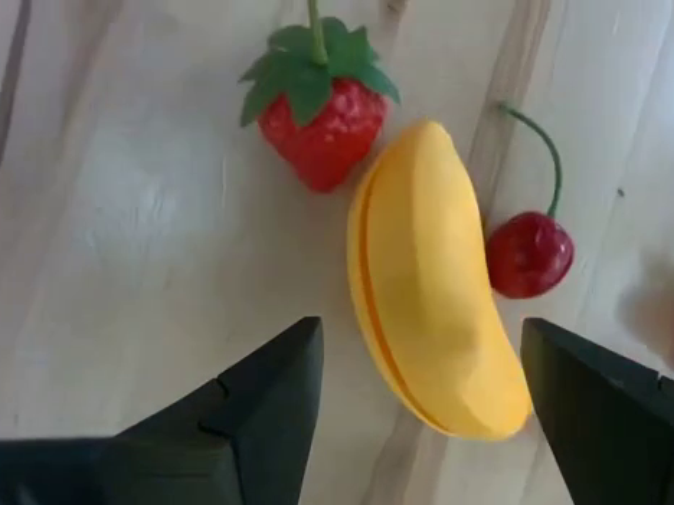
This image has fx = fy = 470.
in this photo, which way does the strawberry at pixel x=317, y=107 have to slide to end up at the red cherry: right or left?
right
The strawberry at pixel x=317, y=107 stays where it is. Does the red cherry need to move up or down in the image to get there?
up
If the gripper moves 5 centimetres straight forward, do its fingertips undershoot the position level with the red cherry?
no
